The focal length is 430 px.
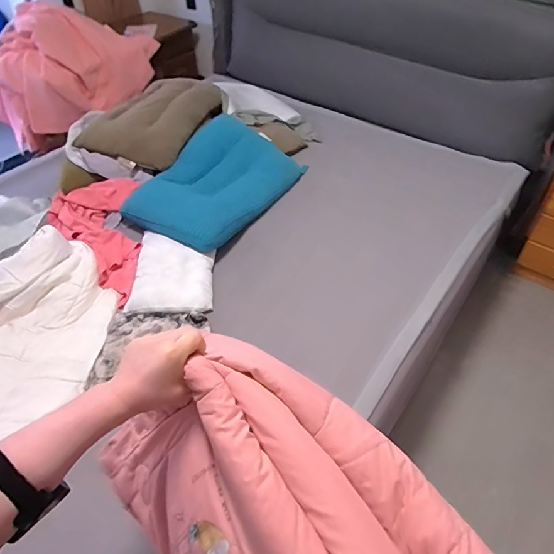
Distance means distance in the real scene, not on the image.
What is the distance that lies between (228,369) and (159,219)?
113.5 centimetres

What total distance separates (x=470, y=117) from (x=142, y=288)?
6.009 ft

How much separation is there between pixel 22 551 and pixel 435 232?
154.1 cm

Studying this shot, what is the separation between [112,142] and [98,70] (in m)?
0.92

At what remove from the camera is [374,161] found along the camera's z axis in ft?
6.29

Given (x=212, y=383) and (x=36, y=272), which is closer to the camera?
(x=212, y=383)

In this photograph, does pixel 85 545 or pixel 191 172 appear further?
pixel 191 172

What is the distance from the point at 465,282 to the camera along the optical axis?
1470mm

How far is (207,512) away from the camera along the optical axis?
498 mm

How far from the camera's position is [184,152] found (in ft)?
5.23

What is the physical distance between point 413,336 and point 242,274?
0.59 m

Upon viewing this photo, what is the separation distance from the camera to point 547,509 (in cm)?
141.7

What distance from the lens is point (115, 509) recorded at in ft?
2.71

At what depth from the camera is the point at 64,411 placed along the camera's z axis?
45.2 centimetres

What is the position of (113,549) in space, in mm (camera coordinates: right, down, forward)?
(-306, 510, 799)

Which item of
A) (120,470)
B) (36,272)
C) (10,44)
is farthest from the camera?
(10,44)

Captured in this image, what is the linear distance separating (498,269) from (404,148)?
73.2 centimetres

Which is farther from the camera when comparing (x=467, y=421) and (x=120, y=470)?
(x=467, y=421)

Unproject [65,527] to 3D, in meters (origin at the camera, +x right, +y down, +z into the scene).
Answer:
(-0.382, 0.453, 0.772)

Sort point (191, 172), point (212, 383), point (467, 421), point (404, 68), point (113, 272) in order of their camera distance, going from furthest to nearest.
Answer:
1. point (404, 68)
2. point (467, 421)
3. point (191, 172)
4. point (113, 272)
5. point (212, 383)

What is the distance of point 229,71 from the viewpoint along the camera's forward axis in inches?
99.96

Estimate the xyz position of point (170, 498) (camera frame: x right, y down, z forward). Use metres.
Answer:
(-0.139, 0.289, 0.556)

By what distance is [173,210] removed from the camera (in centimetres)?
154.5
